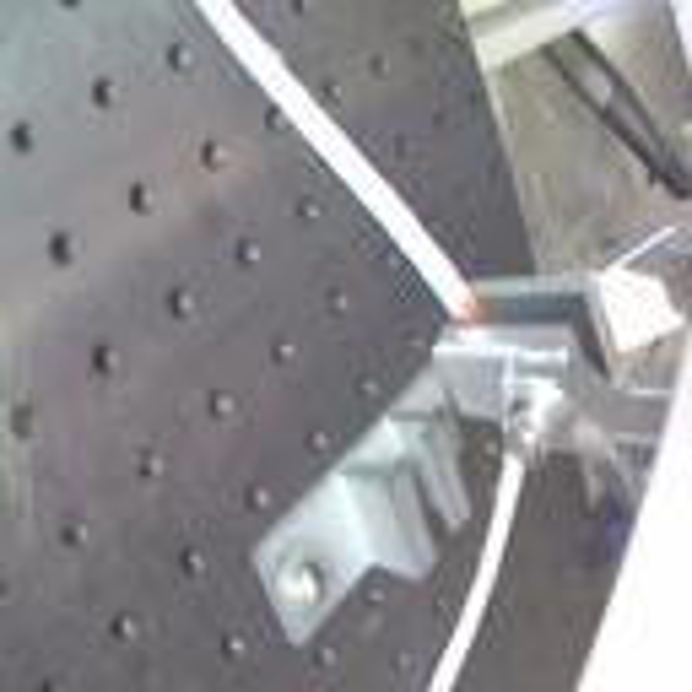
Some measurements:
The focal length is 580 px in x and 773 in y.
I need to know which is nearer the camera, point <332, 278> or point <554, 127>. Answer in a sentence.
Answer:
Checking point <332, 278> against point <554, 127>, the one with less depth is point <332, 278>.
Tell which is farther away: point <386, 235> or point <148, 159>. Answer in a sentence.
Answer:
Of the two, point <386, 235> and point <148, 159>, the farther is point <386, 235>.
What's the range from the camera to point <251, 548>? Answer in a sentence.
Answer:
In camera coordinates, point <251, 548> has a depth of 6.8 inches.
What distance is point <619, 56> from the camera at? Answer in a sentence.
Answer:
The distance from the camera to point <619, 56> is 20.9 inches.
What's the depth to point <191, 424>? Answer in a sentence.
Answer:
The estimated depth of point <191, 424> from the camera is 6.4 inches.
Compute the norm of the vector from point <332, 278> to point <251, 548>. Answer in a sentence.
Answer:
The actual distance between point <332, 278> and point <251, 548> is close to 2.8 inches.
